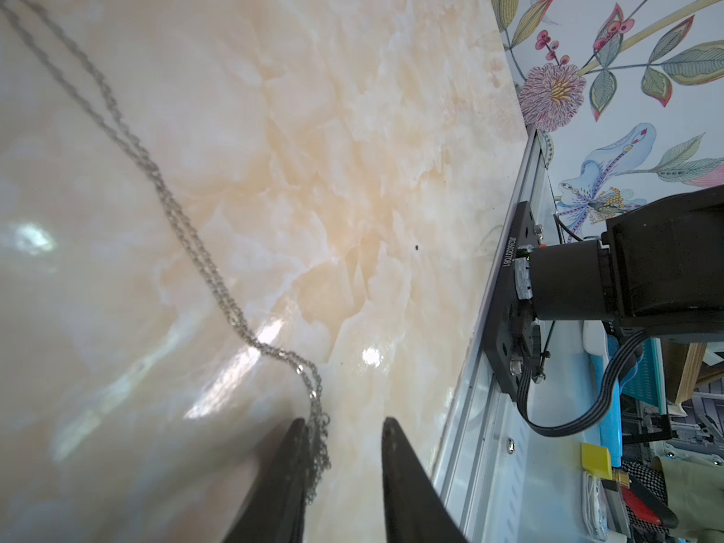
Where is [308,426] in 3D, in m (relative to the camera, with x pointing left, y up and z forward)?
(0.018, -0.049, 0.102)

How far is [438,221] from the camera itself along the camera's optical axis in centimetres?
19.2

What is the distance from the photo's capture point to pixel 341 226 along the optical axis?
0.410ft

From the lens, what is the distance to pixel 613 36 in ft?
1.31

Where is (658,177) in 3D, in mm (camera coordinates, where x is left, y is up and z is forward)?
(-434, 129, 467)

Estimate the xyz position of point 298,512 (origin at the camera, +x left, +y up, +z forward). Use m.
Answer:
(0.017, -0.060, 0.082)

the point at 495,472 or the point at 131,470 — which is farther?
the point at 495,472

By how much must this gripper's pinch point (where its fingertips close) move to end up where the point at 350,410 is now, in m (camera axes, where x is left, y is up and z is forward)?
(0.000, -0.002, 0.022)

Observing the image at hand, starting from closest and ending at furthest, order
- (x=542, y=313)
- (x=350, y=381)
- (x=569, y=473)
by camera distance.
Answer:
(x=350, y=381), (x=542, y=313), (x=569, y=473)

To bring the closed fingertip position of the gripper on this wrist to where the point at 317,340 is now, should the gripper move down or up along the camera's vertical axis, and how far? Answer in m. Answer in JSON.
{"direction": "up", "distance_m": 0.025}

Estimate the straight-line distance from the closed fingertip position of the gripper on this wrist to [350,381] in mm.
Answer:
25

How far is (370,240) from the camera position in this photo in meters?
0.14

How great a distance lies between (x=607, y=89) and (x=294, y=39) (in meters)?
0.50

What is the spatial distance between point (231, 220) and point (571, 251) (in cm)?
26.9

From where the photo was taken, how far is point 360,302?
0.425ft

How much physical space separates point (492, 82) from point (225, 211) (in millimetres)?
345

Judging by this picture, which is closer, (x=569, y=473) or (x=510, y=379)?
(x=510, y=379)

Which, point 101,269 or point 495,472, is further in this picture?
point 495,472

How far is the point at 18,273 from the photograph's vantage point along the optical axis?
5.5 cm

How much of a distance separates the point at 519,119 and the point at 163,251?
446 mm

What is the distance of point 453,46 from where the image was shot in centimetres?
24.8

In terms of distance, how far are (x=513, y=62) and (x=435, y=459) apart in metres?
0.52

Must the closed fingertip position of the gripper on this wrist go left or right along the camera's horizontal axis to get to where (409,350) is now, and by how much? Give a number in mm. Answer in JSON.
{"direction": "right", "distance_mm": 28}

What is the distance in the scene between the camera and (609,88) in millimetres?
430

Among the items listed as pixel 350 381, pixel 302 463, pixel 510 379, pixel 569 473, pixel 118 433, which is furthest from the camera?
pixel 569 473

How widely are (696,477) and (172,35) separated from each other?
297.3 centimetres

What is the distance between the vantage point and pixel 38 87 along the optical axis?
2.32 inches
